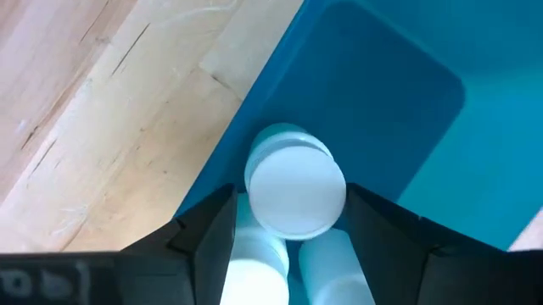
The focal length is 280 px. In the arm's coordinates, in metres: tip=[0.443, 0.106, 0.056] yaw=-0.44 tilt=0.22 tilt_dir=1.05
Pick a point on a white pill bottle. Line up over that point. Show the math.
White pill bottle: at (295, 191)
Spot straight below the gripper: (296, 196)
Offset right in the image ≈ -0.002 m
Offset up in the image ≈ 0.006 m
Image right, in the arm's axes = (cos(yaw), sin(yaw)) = (cos(-0.44), sin(-0.44)) = (0.905, -0.426)
Image up, in the arm's axes = (-sin(yaw), cos(yaw)) = (0.426, 0.905)
Move = offset right · image right + offset up · image up = -0.002 · (0.905, -0.426) + 0.006 · (0.426, 0.905) = (0.001, 0.006) m
Goal = tip + move = (0.443, 0.106) + (0.001, 0.006) = (0.444, 0.112) m
Length of the move = √(0.001² + 0.006²) = 0.006 m
Lined up before moving (within 0.02 m)? 0.006 < 0.02, so yes
